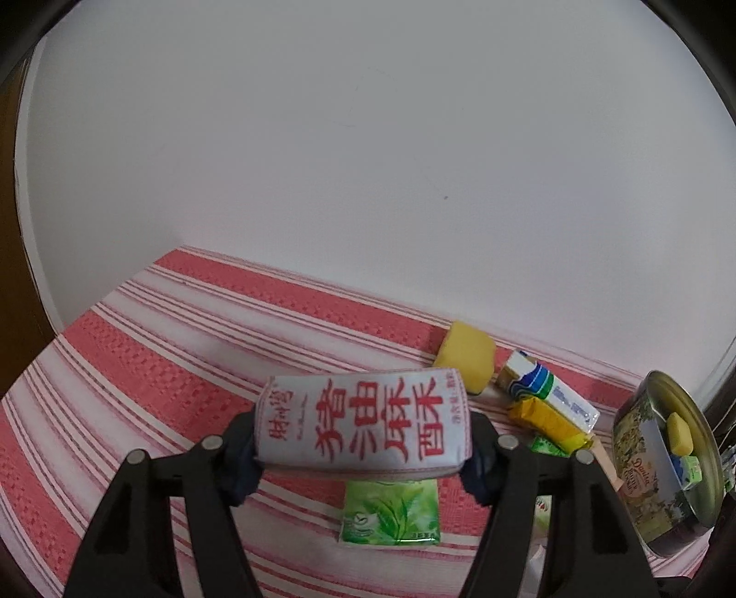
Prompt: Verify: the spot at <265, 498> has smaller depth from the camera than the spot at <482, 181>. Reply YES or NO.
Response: YES

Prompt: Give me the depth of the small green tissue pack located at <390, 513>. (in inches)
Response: around 4.9 in

